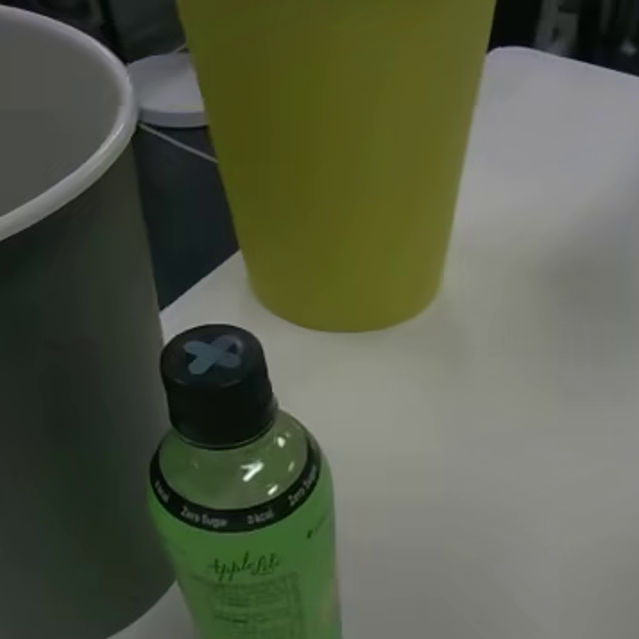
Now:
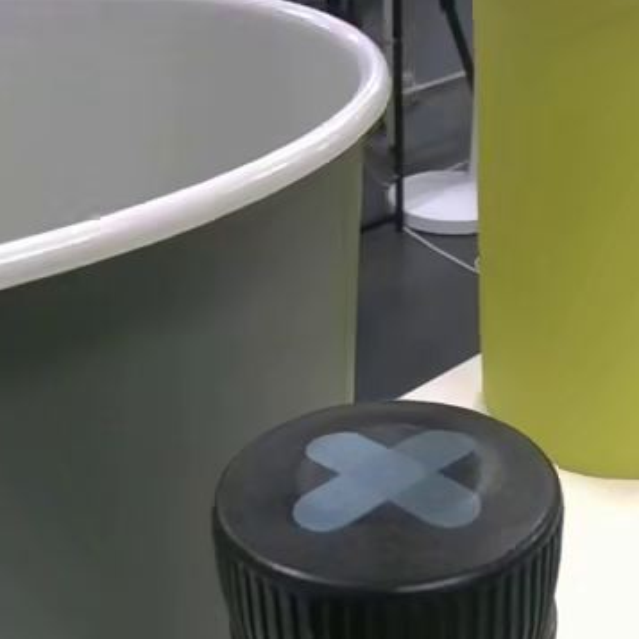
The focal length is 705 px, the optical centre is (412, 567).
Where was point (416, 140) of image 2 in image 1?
[127, 18]
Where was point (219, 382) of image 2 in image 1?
[90, 274]
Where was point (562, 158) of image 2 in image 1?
[263, 88]
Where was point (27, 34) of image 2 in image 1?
out of view
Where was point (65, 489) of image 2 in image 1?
[24, 342]
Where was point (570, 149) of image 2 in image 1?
[266, 81]
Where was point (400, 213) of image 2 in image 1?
hidden
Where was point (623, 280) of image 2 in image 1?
[329, 175]
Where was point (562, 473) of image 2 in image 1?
[324, 332]
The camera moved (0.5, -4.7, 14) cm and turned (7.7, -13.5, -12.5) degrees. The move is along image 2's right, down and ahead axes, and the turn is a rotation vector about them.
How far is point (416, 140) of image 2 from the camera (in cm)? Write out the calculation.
In image 1: (127, 18)
Lens distortion: too large to triangulate
Depth by eye ≈ 268.2 cm
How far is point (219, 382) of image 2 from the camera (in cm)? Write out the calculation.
In image 1: (90, 274)
Lens distortion: small
Corrected for the turn = (90, 274) rotated by (-7.7, 13.5, 12.5) degrees = (335, 356)
Shift in x = 335 - 219 = 116 px
Pixels from centre = 335 - 412 = -77 px
Depth = (focal length * move right - pixels from centre * move ahead) / shift = (705 * 0.5 - (-77) * 14) / 116 = (352.5 - (-1078)) / 116 = 1430.5 / 116 = 12.3 cm
